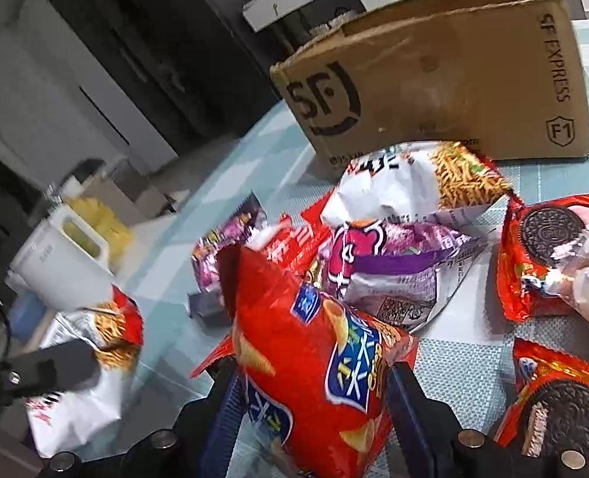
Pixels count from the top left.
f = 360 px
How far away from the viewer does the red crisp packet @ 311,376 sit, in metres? 0.096 m.
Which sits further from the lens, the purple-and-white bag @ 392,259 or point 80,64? Point 80,64.
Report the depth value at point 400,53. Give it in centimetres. 15.9 cm.
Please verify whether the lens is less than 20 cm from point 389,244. Yes.
